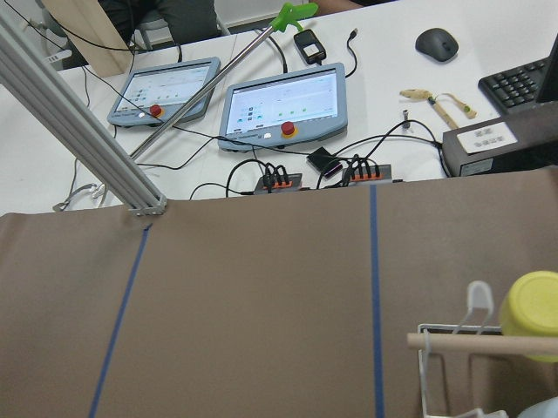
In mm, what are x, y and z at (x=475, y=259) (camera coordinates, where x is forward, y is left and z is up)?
(533, -258, -68)

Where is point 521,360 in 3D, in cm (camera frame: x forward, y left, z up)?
(45.2, -27.2, -17.2)

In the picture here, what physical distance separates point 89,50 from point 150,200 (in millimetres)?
759

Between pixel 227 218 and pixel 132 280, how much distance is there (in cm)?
18.8

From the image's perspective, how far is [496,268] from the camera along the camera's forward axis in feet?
1.702

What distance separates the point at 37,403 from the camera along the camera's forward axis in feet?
1.953

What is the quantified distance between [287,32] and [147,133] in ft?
1.571

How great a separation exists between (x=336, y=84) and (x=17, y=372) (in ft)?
2.673

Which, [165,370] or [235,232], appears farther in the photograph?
[235,232]

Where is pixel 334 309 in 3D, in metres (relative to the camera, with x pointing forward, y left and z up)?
(0.549, -0.074, -0.139)

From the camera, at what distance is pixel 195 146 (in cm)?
97.5

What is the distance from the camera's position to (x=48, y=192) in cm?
104.0

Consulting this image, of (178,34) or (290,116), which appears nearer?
(290,116)

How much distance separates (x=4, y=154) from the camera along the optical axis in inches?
47.23

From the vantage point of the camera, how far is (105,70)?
1.261 meters

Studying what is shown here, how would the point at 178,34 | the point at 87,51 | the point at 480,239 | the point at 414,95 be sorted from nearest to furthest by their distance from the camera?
the point at 480,239 < the point at 414,95 < the point at 87,51 < the point at 178,34

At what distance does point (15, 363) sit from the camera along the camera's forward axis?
64.6cm

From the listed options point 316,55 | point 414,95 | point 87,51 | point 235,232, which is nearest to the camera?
point 235,232

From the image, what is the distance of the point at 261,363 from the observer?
1.757 ft

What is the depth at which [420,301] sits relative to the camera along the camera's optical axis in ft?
1.713

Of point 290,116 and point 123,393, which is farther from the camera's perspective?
point 290,116

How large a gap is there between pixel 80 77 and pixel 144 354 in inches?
42.99

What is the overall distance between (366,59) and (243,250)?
0.605 meters
